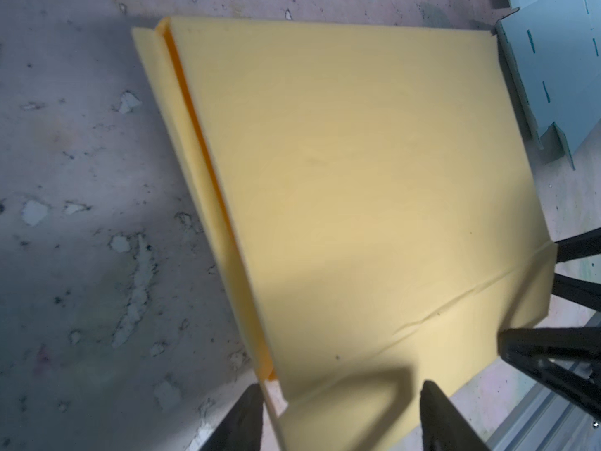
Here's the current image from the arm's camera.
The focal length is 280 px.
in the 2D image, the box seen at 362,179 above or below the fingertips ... above
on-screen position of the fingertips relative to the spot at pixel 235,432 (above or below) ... above
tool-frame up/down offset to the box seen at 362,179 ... up by 61 mm
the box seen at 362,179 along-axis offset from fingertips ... 31 mm
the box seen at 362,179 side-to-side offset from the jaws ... right by 9 mm
